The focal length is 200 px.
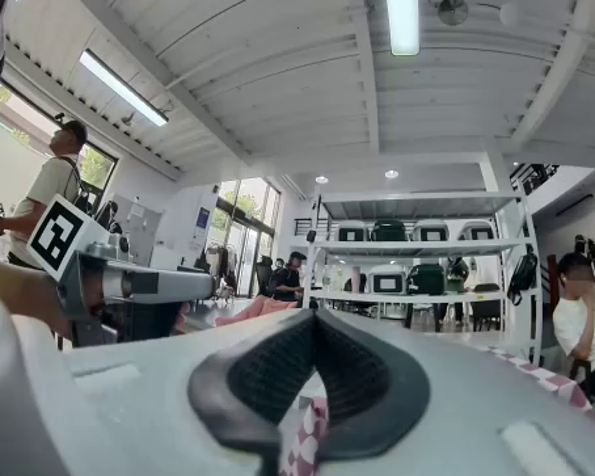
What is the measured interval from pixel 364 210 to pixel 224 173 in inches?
100.47

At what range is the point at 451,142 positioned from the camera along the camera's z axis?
6.175ft

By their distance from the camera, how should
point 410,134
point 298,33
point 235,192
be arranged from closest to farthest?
point 298,33 → point 410,134 → point 235,192

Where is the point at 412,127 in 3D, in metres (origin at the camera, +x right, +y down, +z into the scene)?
(1.387, -1.317, 1.925)

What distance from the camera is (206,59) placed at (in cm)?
139.2

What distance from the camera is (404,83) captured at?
1.384 metres

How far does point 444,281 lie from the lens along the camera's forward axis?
4.493 ft

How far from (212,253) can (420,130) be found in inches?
196.27

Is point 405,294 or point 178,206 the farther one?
point 178,206

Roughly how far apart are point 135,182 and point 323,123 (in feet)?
11.070

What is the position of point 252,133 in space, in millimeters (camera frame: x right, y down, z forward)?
(-650, -1430, 2471)

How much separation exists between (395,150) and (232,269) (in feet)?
15.347

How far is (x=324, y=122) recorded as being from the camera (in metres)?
2.131

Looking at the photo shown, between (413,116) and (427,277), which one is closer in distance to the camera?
(427,277)

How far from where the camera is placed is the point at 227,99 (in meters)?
1.907

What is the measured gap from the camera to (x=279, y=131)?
239.1 centimetres

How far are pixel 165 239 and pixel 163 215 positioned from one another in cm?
47.9

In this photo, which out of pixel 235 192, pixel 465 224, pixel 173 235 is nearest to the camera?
pixel 465 224

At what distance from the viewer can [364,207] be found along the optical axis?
189.6 cm

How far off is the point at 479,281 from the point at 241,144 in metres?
5.547

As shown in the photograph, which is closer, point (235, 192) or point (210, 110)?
point (210, 110)

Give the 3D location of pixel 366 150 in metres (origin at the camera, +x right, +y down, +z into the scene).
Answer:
(0.907, -1.156, 2.344)

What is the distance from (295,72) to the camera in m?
1.505
